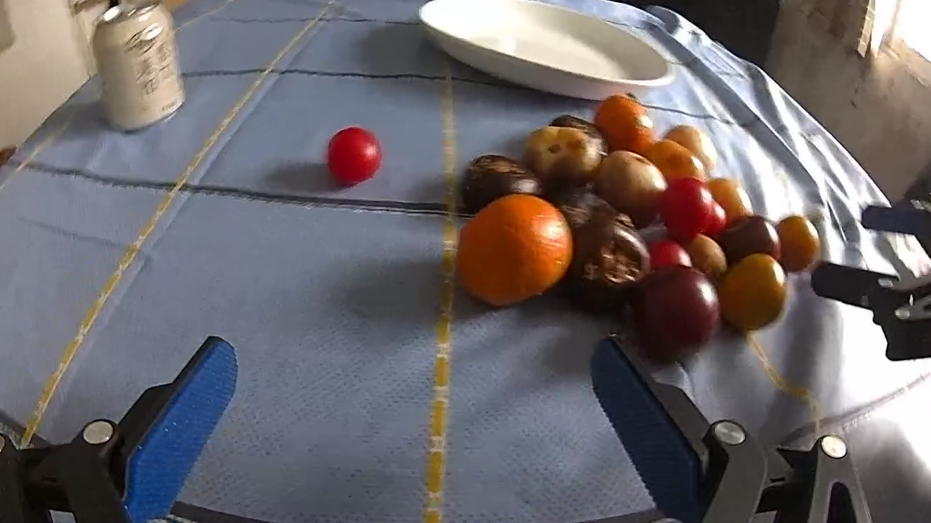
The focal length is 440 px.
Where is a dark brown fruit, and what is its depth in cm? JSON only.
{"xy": [491, 178], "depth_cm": 21.8}
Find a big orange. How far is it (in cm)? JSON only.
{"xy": [515, 248], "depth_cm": 15.5}
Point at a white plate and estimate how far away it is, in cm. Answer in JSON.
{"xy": [542, 47], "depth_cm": 43.2}
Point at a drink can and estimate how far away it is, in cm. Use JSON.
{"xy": [134, 40], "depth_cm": 23.4}
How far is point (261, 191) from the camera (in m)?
0.23
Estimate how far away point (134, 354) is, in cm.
14.5
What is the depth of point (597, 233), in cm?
17.3
